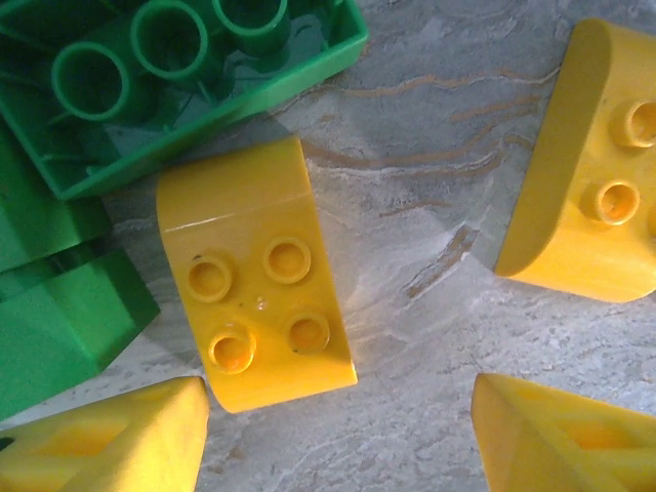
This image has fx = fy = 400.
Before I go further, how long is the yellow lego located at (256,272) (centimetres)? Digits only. 5.6
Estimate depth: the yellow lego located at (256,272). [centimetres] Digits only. 8.2
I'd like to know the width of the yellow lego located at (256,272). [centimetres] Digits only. 3.1
